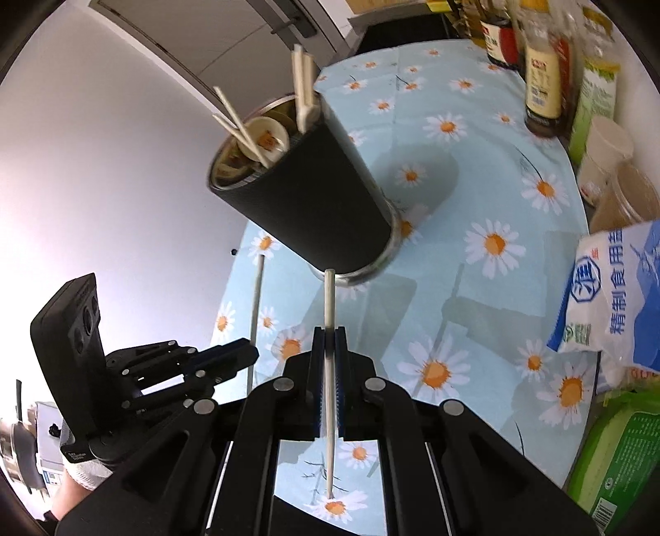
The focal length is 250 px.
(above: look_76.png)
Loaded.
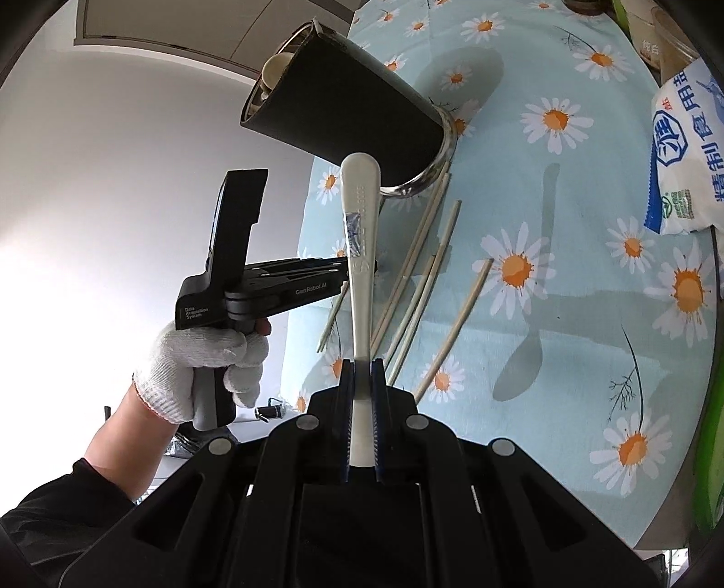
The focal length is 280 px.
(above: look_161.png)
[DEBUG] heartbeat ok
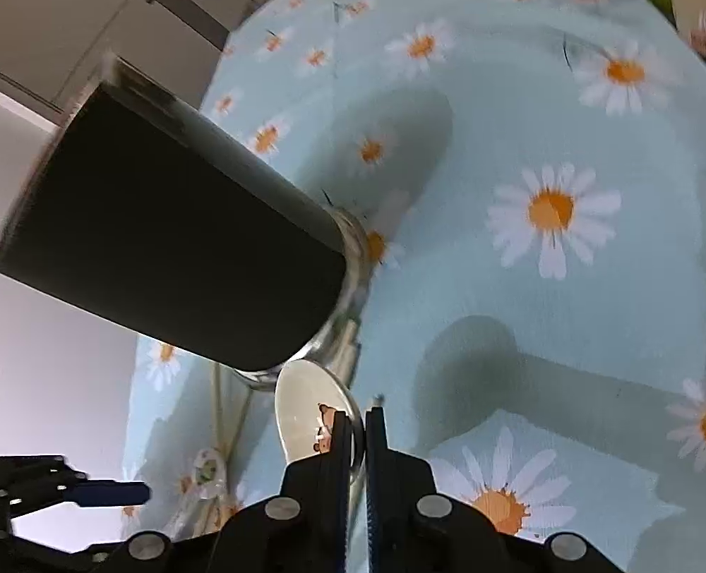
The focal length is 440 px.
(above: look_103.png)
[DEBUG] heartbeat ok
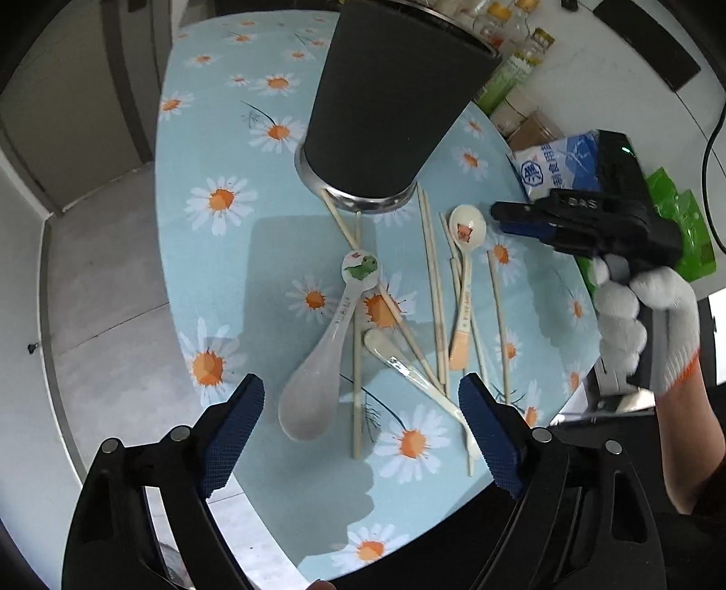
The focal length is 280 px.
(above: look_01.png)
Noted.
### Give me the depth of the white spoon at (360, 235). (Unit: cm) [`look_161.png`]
The camera's distance to the white spoon at (360, 235) comes out to 10.7 cm.

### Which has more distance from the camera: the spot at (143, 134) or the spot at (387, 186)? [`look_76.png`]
Of the two, the spot at (387, 186) and the spot at (143, 134), the farther is the spot at (143, 134).

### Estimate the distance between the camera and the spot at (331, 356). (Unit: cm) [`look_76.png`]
The spot at (331, 356) lies at roughly 11.9 cm from the camera.

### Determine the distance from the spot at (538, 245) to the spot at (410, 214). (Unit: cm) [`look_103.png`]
The spot at (538, 245) and the spot at (410, 214) sit about 7.4 cm from each other.

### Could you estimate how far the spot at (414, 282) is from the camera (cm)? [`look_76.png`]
The spot at (414, 282) appears at a camera distance of 23.3 cm.

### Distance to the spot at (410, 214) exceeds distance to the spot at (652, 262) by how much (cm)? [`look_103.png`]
Along the viewing axis, the spot at (410, 214) lies beyond the spot at (652, 262) by 8.6 cm.

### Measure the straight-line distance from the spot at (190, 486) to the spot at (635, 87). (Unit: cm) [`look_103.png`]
The distance from the spot at (190, 486) to the spot at (635, 87) is 35.4 cm.

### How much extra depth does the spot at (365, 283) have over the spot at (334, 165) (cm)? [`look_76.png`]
How much farther the spot at (365, 283) is than the spot at (334, 165) from the camera: 10.3 cm.

